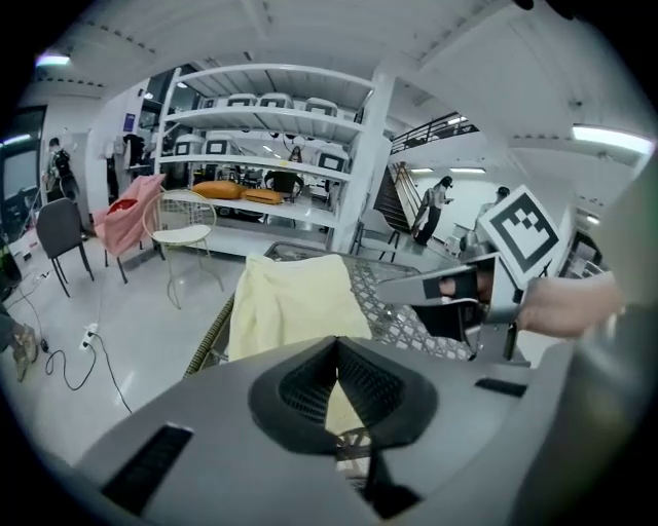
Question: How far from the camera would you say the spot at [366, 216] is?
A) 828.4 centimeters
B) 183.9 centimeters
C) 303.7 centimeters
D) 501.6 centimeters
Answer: B

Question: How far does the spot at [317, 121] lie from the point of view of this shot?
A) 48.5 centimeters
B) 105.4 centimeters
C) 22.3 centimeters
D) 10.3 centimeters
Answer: B

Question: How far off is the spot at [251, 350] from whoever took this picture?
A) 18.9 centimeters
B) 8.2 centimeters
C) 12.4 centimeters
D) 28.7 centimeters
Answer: A

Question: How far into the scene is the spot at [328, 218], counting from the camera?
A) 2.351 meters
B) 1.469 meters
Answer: B

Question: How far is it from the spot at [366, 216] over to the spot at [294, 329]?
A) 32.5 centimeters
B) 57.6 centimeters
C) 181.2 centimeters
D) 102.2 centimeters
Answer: C

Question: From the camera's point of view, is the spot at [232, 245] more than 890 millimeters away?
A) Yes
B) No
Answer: A

